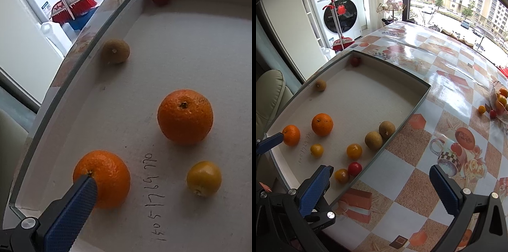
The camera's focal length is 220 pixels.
(1) Of the shallow white tray at (220,57) and the point at (18,94), which has the smaller depth?
Solution: the shallow white tray at (220,57)
(2) Of the point at (198,82) and the point at (187,19), which has the smaller depth?
Solution: the point at (198,82)
(3) What's the distance to the point at (129,245) from the camera position (cm)?
Solution: 13.9 centimetres
(4) How much distance separates the camera from the point at (162,215) (cm)?
Solution: 13.9 centimetres
(5) Estimate depth: the point at (203,216). In cm, please.
Solution: 12.9 centimetres
(6) Give me the range from the camera to the point at (215,192). In cm, please.
Solution: 12.2 centimetres
